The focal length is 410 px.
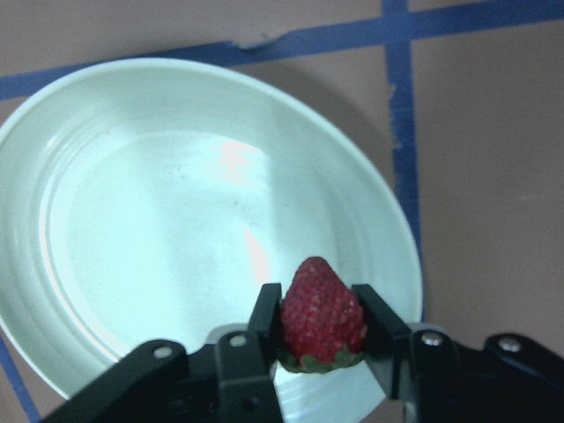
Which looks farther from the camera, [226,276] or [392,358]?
[226,276]

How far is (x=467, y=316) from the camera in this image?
20.0 centimetres

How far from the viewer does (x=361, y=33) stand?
0.525 ft

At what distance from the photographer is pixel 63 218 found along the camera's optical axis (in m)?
0.196

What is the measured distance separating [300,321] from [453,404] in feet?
0.183

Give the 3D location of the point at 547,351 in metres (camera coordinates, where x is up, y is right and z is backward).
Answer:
(-0.035, 0.065, -0.103)

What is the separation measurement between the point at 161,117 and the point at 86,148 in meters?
0.038

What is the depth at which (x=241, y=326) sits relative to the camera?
0.402ft

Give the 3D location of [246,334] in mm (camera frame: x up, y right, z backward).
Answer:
(-34, -12, -112)

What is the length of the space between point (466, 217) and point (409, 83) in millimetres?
64

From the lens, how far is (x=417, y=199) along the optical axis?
181mm

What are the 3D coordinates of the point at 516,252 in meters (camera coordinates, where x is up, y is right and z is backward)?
(-0.019, 0.102, -0.185)

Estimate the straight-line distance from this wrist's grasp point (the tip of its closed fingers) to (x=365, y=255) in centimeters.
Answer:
3.5

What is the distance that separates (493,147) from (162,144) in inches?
5.47

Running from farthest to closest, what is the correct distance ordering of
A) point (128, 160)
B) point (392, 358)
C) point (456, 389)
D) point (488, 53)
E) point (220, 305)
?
point (220, 305)
point (128, 160)
point (488, 53)
point (392, 358)
point (456, 389)

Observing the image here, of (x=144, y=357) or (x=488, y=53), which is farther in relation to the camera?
(x=488, y=53)

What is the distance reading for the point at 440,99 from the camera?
16.5 cm

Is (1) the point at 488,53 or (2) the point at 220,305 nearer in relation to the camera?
(1) the point at 488,53

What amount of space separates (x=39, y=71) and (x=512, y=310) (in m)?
0.243

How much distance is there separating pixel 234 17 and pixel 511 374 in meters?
0.152

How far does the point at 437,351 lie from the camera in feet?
0.343

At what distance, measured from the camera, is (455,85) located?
6.41 inches

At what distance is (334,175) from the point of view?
0.166m

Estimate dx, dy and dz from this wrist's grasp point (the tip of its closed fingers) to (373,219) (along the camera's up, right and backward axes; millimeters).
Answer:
(34, 23, -9)

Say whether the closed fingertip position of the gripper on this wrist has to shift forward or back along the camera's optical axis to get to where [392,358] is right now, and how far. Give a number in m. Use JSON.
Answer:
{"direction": "back", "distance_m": 0.047}

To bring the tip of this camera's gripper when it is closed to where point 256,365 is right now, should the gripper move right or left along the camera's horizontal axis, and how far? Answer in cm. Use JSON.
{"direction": "left", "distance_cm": 1.9}

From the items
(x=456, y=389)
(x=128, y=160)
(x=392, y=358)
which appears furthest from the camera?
(x=128, y=160)
